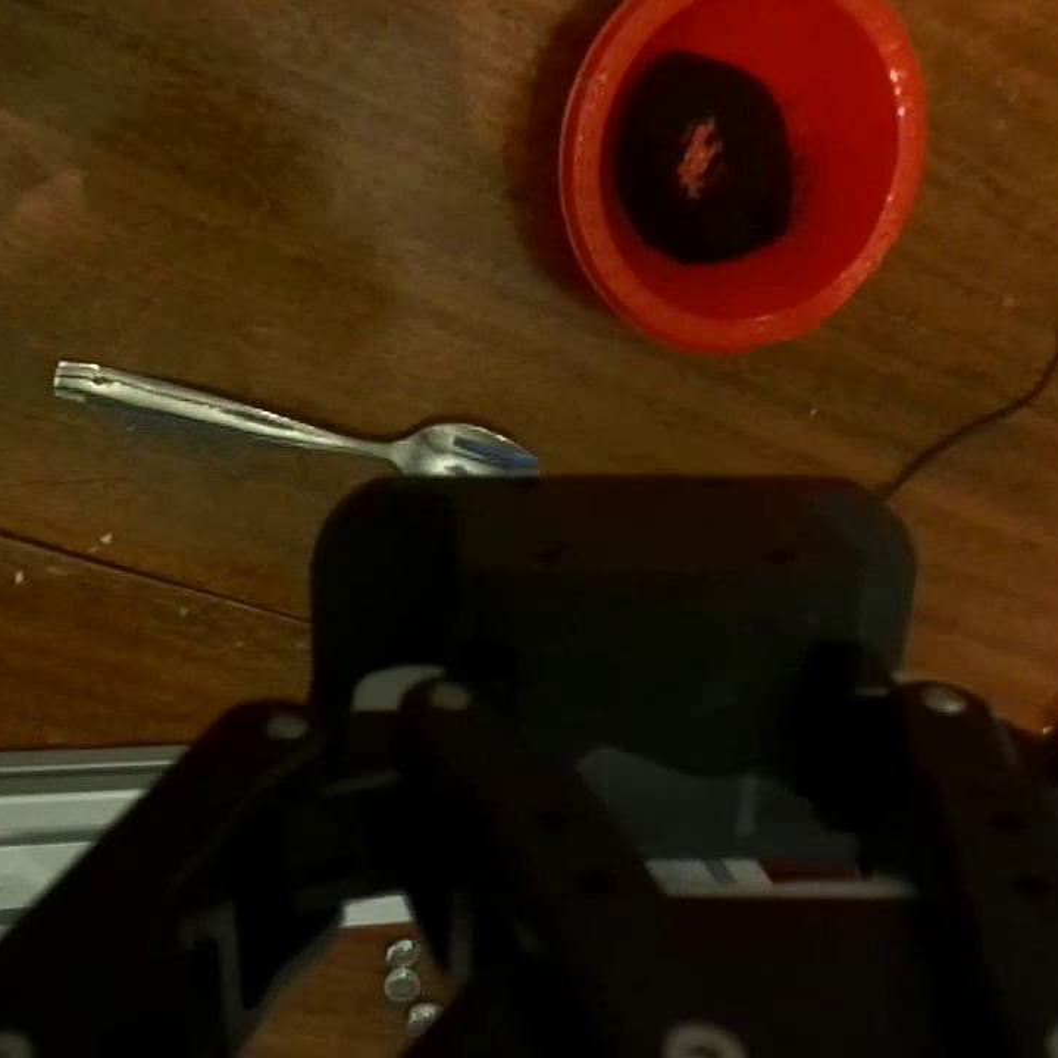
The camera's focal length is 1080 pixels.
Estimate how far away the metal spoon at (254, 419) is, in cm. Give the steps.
Physical size ~ 20.5 cm
Edges: (52, 387), (538, 465)
Size in pixels = sqrt((538 - 52)**2 + (465 - 387)**2) = 492 px
Depth = focal length * physical size / size in pixels = 1080 * 20.5 / 492 = 45.0 cm
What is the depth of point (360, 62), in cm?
42.0
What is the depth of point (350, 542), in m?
0.161
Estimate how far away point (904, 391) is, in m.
0.521
